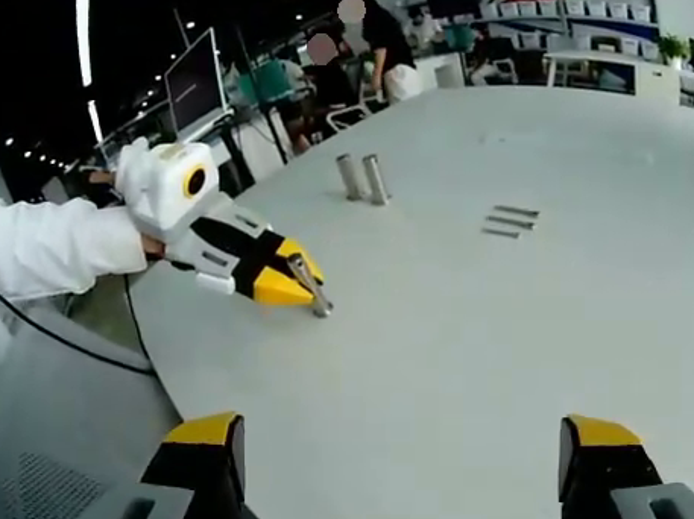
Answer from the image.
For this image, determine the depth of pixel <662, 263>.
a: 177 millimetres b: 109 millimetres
a
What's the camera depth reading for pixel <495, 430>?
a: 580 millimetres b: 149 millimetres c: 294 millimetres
b
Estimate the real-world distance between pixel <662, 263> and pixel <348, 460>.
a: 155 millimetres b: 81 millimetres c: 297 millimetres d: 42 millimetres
c
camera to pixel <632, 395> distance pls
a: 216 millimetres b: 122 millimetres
b
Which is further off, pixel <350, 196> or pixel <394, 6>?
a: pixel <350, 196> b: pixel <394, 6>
b
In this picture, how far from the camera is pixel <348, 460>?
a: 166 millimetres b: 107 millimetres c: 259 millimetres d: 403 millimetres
a
